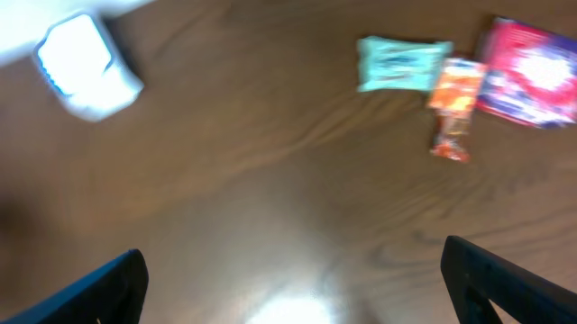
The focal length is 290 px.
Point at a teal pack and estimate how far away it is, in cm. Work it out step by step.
Pixel: (401, 64)
Endpoints: (405, 42), (405, 88)
Apparent size = 88 - 42 = 46 px
True size ~ 6.9 cm
Depth = focal length * true size / apparent size = 290 * 6.9 / 46 = 43.5 cm
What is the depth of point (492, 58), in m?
0.425
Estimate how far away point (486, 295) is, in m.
0.075
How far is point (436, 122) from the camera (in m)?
0.464
